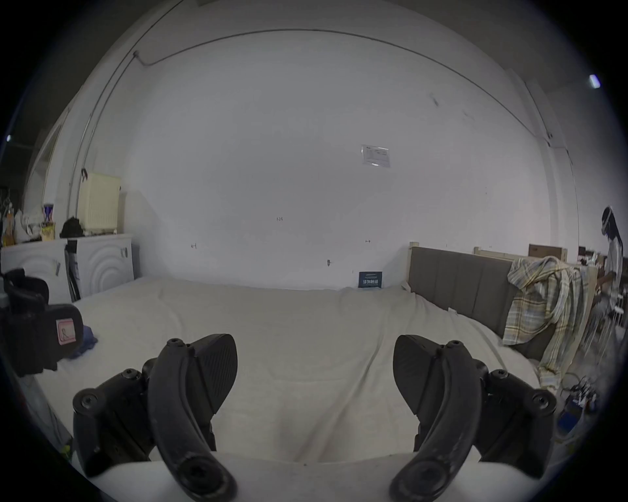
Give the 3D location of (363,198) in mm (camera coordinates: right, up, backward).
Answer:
(349, 368, -1238)

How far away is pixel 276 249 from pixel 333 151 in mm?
799

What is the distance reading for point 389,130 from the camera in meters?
1.197

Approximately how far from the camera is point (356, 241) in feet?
4.136

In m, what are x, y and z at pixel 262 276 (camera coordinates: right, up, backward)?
(-0.354, -0.172, -1.233)

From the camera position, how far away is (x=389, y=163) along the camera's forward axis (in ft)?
4.019

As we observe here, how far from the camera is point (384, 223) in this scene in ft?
4.140

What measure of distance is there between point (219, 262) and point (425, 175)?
67.38 inches

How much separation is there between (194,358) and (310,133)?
56.08 inches

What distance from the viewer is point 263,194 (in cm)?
119.1

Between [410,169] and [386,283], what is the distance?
908 mm

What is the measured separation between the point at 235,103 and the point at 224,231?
3.447ft

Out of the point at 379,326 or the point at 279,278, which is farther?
the point at 279,278

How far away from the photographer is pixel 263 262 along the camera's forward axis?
4.028 feet

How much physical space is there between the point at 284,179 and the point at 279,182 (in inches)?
1.38

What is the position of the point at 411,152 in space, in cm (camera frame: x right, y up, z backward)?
(78.3, 78.9, -122.5)

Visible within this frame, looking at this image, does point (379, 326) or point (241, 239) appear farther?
point (241, 239)

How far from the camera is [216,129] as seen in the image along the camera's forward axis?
1.114 metres

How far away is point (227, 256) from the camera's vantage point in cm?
120.9

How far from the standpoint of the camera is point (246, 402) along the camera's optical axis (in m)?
0.304
